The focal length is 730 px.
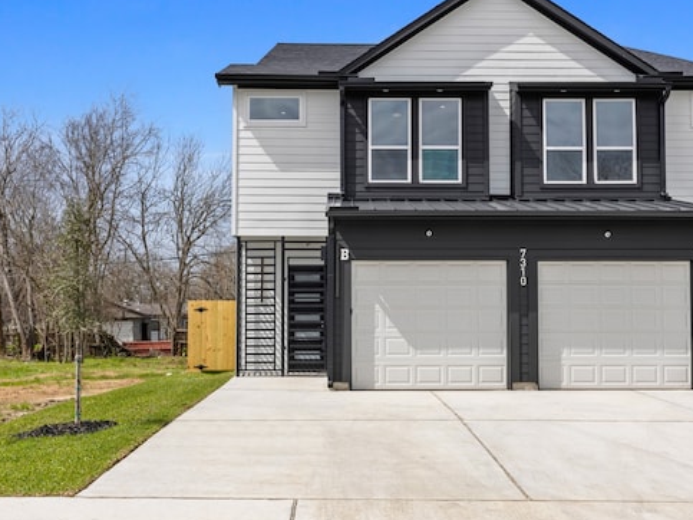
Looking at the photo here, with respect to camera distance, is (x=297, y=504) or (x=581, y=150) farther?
(x=581, y=150)

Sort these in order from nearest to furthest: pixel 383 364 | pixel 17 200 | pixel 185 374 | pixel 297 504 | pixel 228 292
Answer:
1. pixel 297 504
2. pixel 383 364
3. pixel 185 374
4. pixel 17 200
5. pixel 228 292

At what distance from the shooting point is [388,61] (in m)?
15.1

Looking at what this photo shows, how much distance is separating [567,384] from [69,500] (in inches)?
383

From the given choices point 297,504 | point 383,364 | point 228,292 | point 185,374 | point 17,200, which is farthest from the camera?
point 228,292

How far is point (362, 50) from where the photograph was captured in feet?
59.1

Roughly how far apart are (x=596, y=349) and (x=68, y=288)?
9.20 meters

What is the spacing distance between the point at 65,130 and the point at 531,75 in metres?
22.0

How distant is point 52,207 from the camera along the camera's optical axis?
30.3m

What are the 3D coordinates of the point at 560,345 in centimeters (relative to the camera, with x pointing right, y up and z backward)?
(392, -157, -1335)

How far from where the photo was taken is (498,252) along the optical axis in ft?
43.8

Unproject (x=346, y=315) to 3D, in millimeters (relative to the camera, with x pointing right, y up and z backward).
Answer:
(0, -1003, -13218)

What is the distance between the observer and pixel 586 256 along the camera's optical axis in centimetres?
1337

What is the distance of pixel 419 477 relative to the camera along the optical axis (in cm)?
679

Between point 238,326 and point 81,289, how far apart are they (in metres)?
6.84

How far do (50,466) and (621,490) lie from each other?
5.31 m

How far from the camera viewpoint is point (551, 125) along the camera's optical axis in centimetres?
1483

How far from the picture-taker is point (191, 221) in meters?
34.0

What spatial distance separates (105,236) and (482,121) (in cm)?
2068

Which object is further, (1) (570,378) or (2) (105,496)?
(1) (570,378)

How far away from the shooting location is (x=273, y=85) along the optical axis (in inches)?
607

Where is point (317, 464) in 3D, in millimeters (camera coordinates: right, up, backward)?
(-288, -2049, -7290)

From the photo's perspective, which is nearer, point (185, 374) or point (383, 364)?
point (383, 364)
